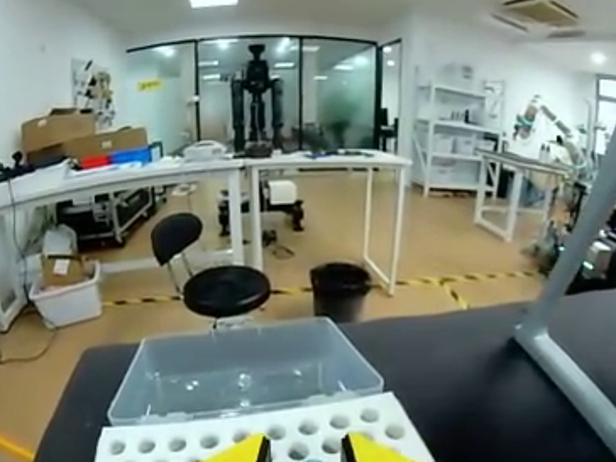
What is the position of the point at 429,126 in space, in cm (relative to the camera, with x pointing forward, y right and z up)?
(421.9, 148.9, 136.4)

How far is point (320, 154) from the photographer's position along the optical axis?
176.3cm

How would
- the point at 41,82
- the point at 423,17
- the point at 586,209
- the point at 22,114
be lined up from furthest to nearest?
1. the point at 423,17
2. the point at 41,82
3. the point at 22,114
4. the point at 586,209

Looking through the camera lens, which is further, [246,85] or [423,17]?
[423,17]

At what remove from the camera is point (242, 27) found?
4.90 metres

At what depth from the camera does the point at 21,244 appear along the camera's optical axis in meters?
2.04

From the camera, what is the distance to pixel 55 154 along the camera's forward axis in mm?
2274

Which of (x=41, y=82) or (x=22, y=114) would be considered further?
(x=41, y=82)

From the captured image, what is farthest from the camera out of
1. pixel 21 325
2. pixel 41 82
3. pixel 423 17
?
pixel 423 17

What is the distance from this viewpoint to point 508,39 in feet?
13.52

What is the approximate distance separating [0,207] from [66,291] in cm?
57.8

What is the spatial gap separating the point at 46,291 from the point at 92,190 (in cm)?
62.8

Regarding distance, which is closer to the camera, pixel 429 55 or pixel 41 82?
pixel 41 82

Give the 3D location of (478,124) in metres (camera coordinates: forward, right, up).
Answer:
(4.455, 2.310, 1.570)

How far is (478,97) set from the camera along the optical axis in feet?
14.39

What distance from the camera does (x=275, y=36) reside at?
5.10 meters

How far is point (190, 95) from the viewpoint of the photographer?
5.20 meters

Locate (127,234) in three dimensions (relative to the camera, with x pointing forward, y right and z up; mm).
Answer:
(2953, -1608, 26)

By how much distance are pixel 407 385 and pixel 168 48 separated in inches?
236.37

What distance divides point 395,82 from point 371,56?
1.988 ft

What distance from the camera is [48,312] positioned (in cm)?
149.8

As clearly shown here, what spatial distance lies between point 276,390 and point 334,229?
284.8cm

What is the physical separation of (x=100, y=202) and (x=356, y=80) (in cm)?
443.6
